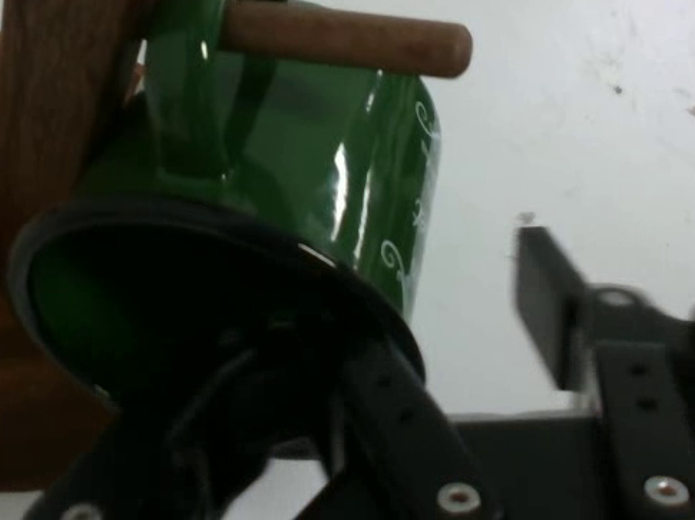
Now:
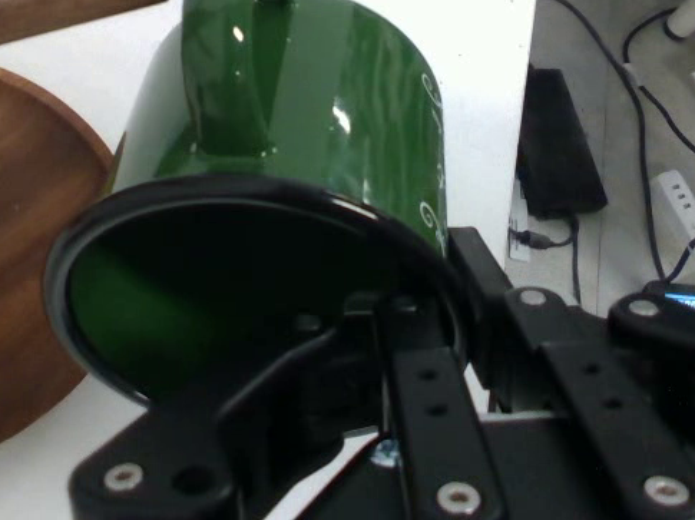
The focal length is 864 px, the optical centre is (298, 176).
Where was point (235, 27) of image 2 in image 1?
moved
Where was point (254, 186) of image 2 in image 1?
moved
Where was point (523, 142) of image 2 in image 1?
hidden
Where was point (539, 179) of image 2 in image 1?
hidden
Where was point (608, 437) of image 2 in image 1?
on the gripper
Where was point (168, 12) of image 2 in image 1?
hidden
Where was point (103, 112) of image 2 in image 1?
hidden
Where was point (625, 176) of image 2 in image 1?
out of view
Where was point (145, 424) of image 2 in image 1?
on the gripper
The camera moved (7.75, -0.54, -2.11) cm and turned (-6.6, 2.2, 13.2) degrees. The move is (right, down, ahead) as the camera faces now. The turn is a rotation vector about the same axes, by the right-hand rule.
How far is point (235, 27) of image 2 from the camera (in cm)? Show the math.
Match in image 1: it moved, so can't triangulate
Depth ≈ 14.7 cm
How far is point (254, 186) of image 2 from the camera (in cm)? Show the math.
Match in image 1: it moved, so can't triangulate
Depth ≈ 14.8 cm
